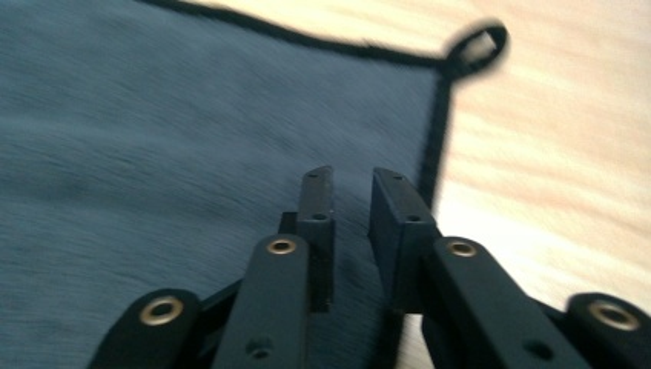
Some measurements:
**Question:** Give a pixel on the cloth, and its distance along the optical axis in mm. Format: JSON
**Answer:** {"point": [154, 116], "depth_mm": 162}

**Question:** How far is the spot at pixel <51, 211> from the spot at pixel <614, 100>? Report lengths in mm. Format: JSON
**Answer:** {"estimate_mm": 290}

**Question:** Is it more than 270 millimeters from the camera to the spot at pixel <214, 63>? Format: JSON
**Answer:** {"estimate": false}

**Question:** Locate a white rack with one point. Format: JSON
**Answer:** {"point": null}

